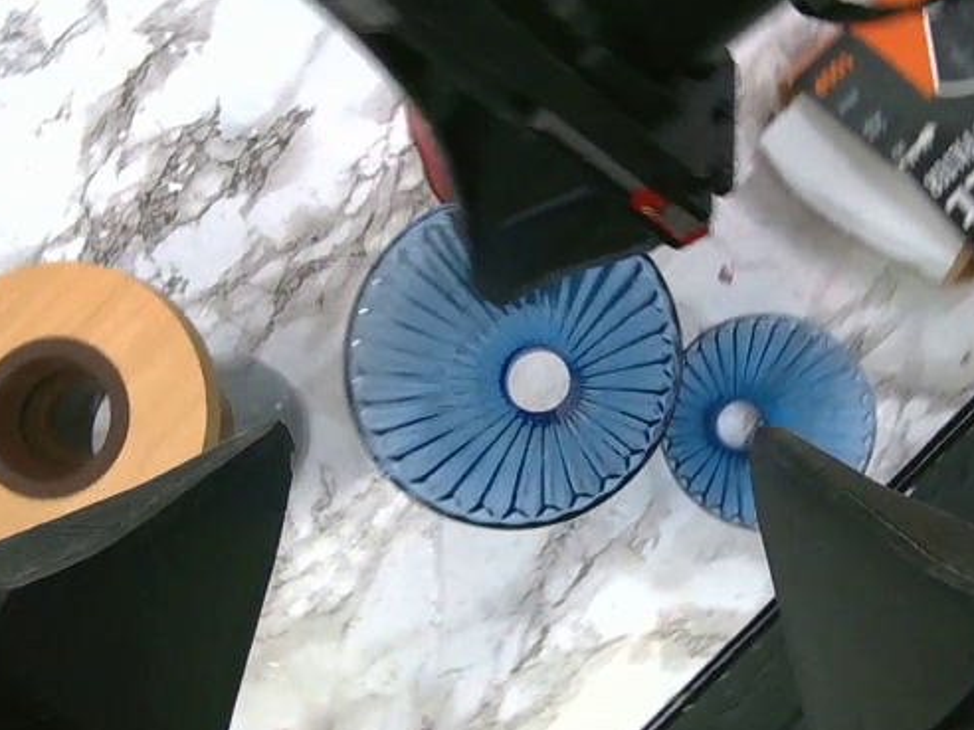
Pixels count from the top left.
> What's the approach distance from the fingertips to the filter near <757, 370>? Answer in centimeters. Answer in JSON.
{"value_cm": 15.4}
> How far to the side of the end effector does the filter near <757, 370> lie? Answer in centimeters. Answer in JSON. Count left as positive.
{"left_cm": -10.7}
